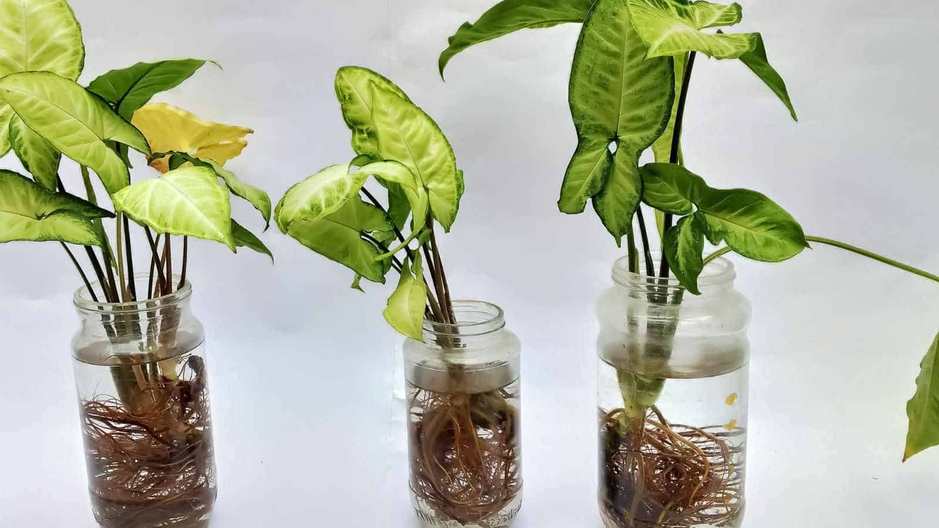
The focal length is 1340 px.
Depth estimate for the green leaf at pixel (419, 151), please.
a: 506 mm
b: 715 mm
c: 1009 mm
d: 1424 mm
=> b
depth check: the dark stem at pixel (677, 144) vs the spot at (893, 246), which is farther
a: the spot at (893, 246)
b: the dark stem at pixel (677, 144)
=> a
What's the range from the camera to the spot at (729, 339)?
a: 1604 mm
b: 1104 mm
c: 759 mm
=> c
